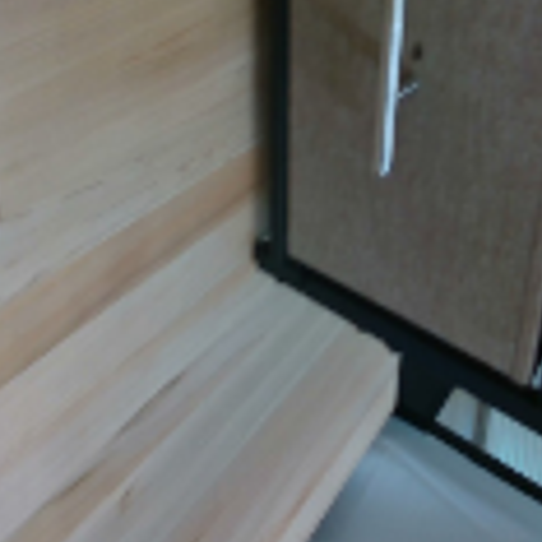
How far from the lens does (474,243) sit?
1.178 ft

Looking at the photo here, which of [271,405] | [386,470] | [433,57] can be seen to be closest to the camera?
[433,57]

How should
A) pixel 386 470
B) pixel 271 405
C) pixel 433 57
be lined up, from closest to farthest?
1. pixel 433 57
2. pixel 271 405
3. pixel 386 470

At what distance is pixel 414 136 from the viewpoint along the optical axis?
364mm

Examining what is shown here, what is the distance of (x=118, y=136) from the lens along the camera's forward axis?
1.182 ft

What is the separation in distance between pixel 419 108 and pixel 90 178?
0.673ft

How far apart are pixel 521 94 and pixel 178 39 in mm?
211

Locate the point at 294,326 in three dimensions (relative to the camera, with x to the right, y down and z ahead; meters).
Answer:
(0.023, 0.042, 0.569)

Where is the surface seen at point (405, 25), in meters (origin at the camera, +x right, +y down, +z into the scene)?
(0.081, -0.111, 0.347)

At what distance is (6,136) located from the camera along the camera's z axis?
12.12 inches

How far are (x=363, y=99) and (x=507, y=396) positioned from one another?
0.566 feet

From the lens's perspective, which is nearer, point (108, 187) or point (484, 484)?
point (108, 187)

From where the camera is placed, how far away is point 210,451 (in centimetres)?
50.0

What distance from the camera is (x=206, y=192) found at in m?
0.43

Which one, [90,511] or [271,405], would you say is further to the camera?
[271,405]

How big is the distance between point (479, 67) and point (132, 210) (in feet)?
0.74

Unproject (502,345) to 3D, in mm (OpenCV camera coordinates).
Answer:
(148, 35, 367)

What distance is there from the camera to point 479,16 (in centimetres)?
32.1

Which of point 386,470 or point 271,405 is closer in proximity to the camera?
point 271,405

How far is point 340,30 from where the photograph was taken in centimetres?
37.6

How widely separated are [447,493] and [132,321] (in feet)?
2.00

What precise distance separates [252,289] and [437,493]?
48.8 cm

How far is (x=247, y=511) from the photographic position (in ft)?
1.88
